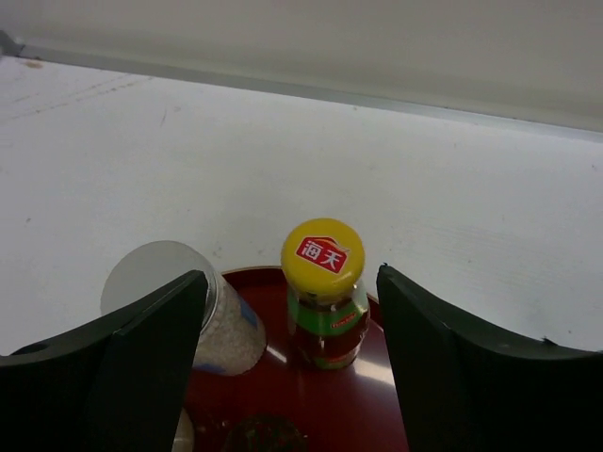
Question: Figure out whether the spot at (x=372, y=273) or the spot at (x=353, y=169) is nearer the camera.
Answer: Of the spot at (x=353, y=169) and the spot at (x=372, y=273), the camera is closer to the spot at (x=372, y=273).

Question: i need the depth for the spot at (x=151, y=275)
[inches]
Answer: Measured from the camera, the spot at (x=151, y=275) is 7 inches away.

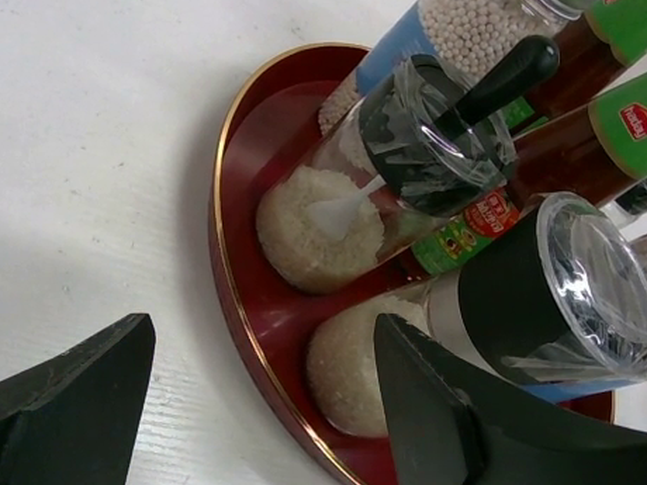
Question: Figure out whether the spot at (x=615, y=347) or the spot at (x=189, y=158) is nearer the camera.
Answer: Of the spot at (x=189, y=158) and the spot at (x=615, y=347), the camera is closer to the spot at (x=615, y=347).

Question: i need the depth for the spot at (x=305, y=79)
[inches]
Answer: Measured from the camera, the spot at (x=305, y=79) is 14 inches away.

